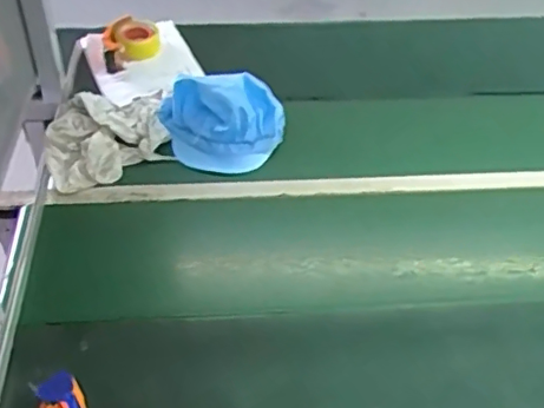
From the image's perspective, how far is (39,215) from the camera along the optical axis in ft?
3.927

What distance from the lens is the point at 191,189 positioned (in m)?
1.188

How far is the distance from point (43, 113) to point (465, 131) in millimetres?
983

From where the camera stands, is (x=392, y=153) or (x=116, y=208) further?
(x=392, y=153)

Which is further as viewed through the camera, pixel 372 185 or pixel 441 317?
pixel 372 185

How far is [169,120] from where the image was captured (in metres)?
1.342

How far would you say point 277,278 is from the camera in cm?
134.5

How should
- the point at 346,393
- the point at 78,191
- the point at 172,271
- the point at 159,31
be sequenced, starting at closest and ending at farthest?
the point at 346,393, the point at 78,191, the point at 172,271, the point at 159,31

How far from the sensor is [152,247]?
128.0 cm

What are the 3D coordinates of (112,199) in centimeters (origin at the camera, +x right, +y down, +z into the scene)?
(-28.1, -0.7, 117.1)

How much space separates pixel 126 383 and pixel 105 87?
857mm

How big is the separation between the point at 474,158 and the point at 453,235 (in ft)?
1.224

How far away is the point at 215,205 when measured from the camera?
3.998 feet

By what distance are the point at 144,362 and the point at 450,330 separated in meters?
0.438

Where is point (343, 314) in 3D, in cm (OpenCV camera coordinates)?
(10.4, 15.9, 96.1)

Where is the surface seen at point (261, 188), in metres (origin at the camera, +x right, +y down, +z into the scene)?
(-0.019, -0.029, 1.202)

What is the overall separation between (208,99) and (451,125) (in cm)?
66.8

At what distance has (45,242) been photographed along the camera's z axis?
4.075ft

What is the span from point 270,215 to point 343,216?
0.137 metres

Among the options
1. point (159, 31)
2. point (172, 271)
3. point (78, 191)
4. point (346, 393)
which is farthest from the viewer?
point (159, 31)

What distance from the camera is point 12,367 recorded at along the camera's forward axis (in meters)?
0.926

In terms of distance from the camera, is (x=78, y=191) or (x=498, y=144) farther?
(x=498, y=144)

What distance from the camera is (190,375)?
92.3 centimetres
